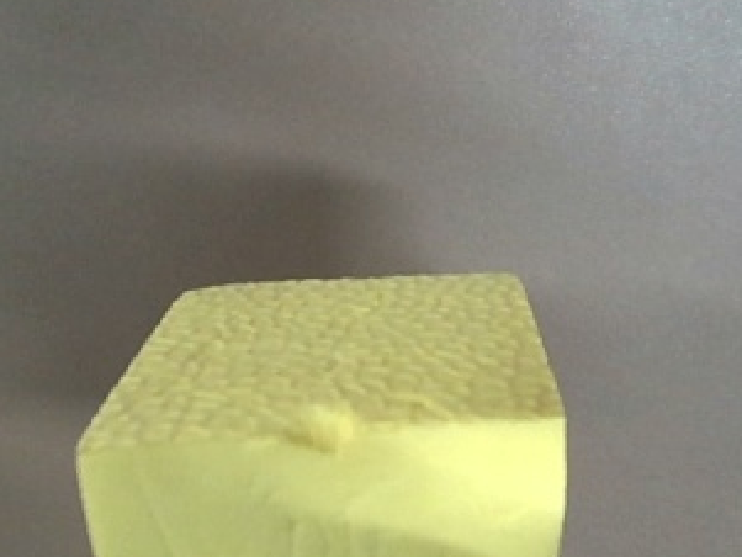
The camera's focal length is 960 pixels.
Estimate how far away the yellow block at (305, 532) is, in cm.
11.2
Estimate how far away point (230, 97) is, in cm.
23.4
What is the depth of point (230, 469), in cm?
10.8
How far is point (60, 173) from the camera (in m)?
0.24
